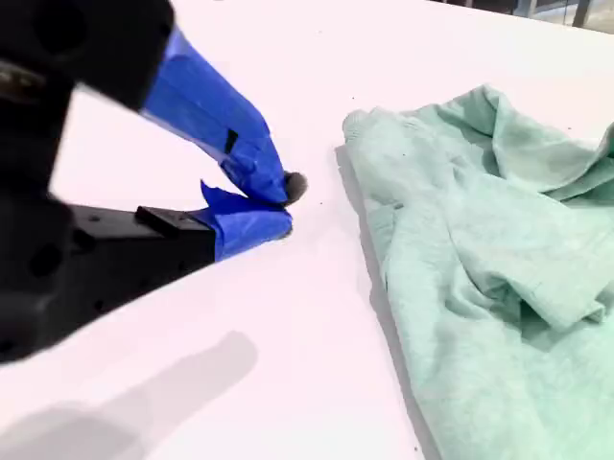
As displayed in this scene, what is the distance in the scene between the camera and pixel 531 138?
0.27 metres
